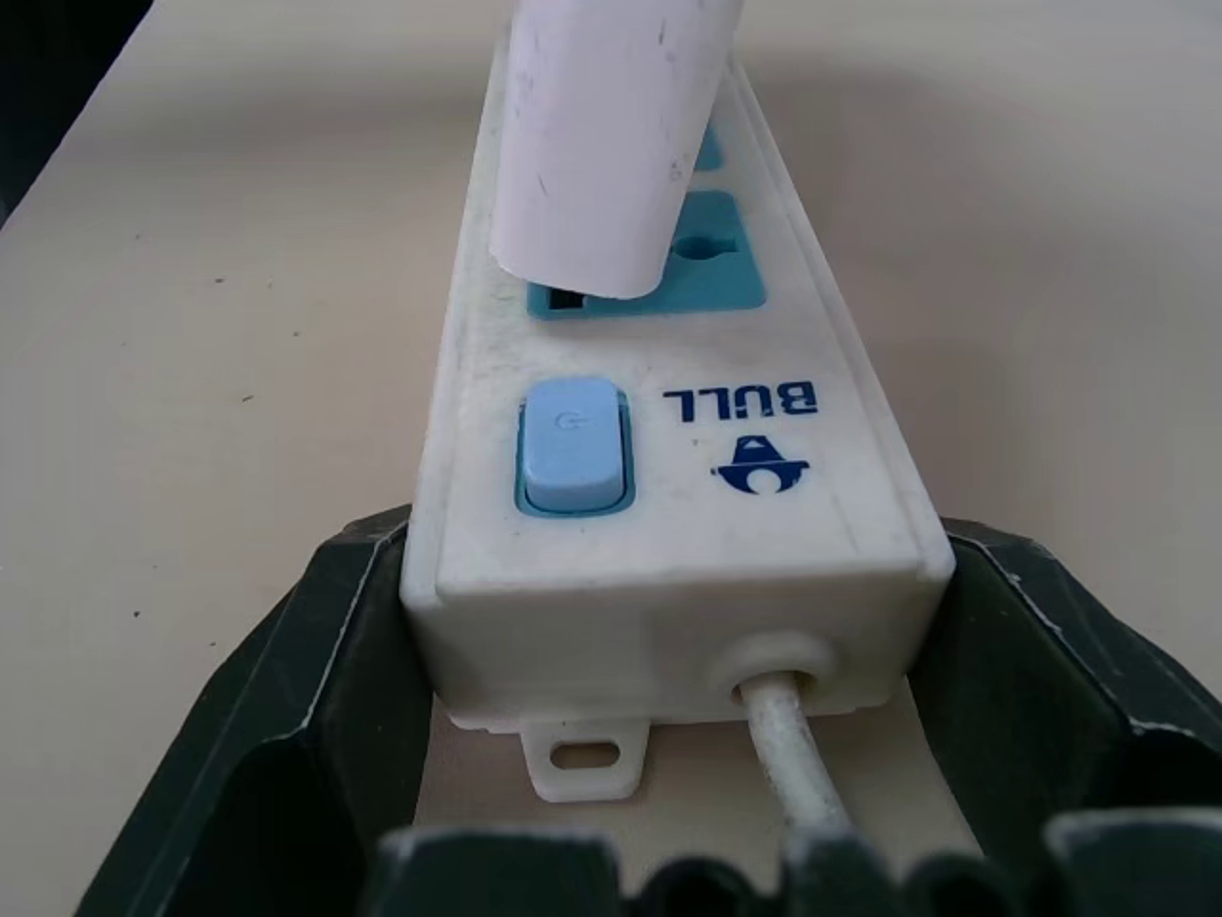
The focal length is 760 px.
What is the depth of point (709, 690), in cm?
8.3
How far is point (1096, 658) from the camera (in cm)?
6.2
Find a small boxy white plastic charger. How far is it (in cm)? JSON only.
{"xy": [596, 134], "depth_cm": 8.1}
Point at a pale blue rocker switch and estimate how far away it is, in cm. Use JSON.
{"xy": [569, 446], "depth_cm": 7.9}
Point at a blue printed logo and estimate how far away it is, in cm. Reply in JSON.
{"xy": [758, 457], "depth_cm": 8.1}
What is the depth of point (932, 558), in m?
0.072
